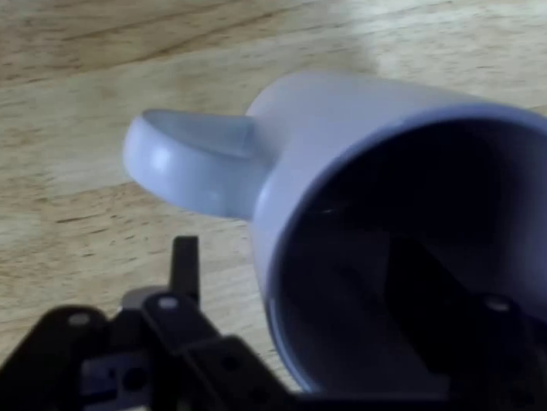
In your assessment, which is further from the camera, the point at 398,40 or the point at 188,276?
the point at 398,40

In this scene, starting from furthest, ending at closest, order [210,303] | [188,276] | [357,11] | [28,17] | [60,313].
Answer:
[210,303] → [357,11] → [28,17] → [188,276] → [60,313]

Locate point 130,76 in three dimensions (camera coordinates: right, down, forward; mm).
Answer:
(-59, -54, 230)

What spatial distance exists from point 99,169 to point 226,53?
74mm

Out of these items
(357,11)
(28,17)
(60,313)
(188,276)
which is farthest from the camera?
(357,11)

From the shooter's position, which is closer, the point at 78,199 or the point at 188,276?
the point at 188,276

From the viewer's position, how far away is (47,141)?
233 millimetres

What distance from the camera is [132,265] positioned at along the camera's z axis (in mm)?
261

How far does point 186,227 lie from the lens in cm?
25.8

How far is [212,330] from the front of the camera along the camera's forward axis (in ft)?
0.37

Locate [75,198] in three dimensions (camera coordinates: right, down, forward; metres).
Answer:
(-0.088, -0.003, 0.244)

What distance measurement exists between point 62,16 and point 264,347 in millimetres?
183

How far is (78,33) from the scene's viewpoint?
0.22m

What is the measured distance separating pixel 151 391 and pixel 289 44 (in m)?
0.16

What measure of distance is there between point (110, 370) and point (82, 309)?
0.046 ft

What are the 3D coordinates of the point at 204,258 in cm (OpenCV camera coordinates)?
(-3.3, 2.5, 26.5)

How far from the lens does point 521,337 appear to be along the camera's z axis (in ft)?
0.37

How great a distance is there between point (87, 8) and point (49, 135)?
55 mm

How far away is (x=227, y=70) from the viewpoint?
236 mm

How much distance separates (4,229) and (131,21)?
0.11m

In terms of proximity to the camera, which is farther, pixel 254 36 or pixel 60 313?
pixel 254 36

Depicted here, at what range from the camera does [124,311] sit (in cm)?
12.5

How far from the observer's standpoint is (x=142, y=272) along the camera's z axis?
0.26 meters
